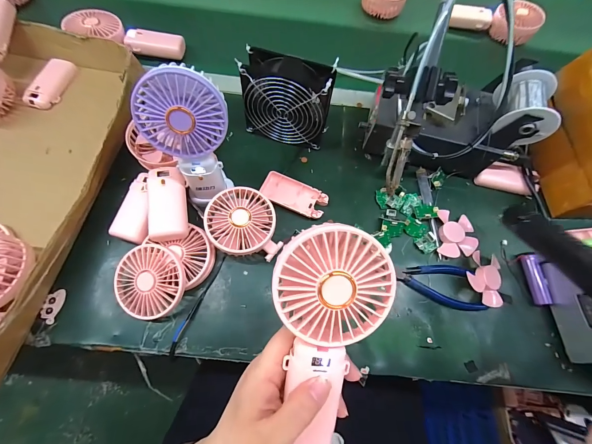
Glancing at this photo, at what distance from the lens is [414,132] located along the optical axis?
29.0 centimetres

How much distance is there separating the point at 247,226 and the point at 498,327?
13.74 inches

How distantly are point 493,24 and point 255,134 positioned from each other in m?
0.528

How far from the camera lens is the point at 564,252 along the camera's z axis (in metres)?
0.286

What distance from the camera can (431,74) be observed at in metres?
0.268

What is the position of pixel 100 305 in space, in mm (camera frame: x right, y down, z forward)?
(-246, 105, 356)

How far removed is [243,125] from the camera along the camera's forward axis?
453 mm

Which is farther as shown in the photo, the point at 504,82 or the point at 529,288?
the point at 529,288

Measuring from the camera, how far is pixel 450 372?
1.130ft

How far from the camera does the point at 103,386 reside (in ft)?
3.002

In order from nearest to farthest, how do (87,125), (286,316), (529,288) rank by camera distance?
(286,316) < (529,288) < (87,125)

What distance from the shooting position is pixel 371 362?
33.9cm

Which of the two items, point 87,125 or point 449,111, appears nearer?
point 449,111

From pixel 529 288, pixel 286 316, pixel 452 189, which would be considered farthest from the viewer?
pixel 452 189

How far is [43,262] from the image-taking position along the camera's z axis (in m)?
0.320

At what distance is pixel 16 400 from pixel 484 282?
4.285 feet

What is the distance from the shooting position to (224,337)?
13.72 inches

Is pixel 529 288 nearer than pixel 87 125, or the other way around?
pixel 529 288

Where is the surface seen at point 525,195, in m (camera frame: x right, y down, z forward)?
(0.349, -0.040, 0.430)

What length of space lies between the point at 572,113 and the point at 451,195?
0.185m

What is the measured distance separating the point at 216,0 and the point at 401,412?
0.901 m

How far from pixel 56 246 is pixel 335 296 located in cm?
33.7

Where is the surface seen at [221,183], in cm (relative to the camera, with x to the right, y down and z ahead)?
(-10.0, -5.2, 37.8)
